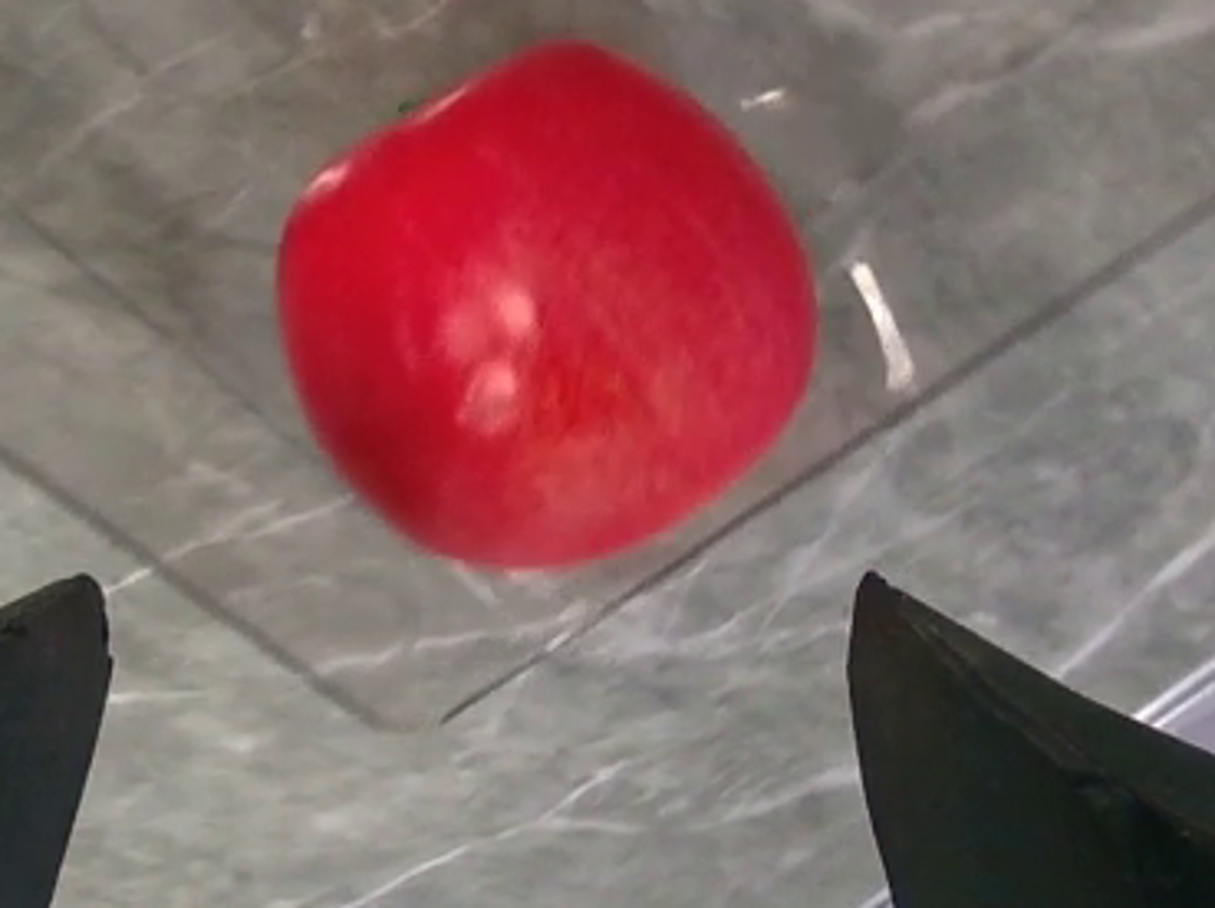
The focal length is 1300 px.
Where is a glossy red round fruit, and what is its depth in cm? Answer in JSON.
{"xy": [548, 301], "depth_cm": 16.4}
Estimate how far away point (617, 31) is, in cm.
22.0
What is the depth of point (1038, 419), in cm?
28.1
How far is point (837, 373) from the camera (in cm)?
26.7
